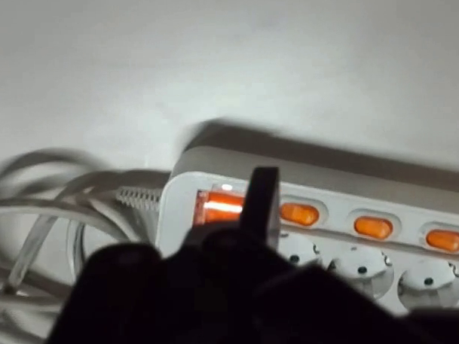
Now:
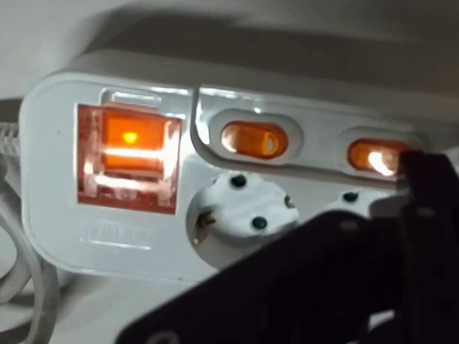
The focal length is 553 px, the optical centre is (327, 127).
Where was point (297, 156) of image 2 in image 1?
[323, 224]
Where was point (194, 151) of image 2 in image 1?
hidden
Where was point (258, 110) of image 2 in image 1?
[303, 196]
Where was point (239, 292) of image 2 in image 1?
on the gripper
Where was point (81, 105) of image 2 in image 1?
[199, 190]
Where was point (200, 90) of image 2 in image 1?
hidden
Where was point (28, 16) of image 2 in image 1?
[156, 122]
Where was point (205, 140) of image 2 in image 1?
hidden
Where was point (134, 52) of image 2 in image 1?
[222, 148]
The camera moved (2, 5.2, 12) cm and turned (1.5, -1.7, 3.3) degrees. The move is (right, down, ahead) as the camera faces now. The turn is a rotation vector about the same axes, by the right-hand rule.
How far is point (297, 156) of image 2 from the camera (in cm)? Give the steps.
Match in image 1: (323, 224)
Lens distortion: small
With the camera's turn undone = (323, 224) rotated by (-1.5, 1.7, -3.3) degrees = (345, 239)
Shift in y = 239 - 156 = 83 px
Pixels from centre = 239 - 127 = 112 px
Depth = (focal length * move down - pixels from centre * move ahead) / shift = (553 * 5.2 - 112 * 12) / 83 = (2875.6 - 1344) / 83 = 1531.6 / 83 = 18.5 cm
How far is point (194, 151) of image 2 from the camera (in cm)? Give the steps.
Match in image 1: hidden, so can't triangulate
Depth by eye ~ 18.2 cm
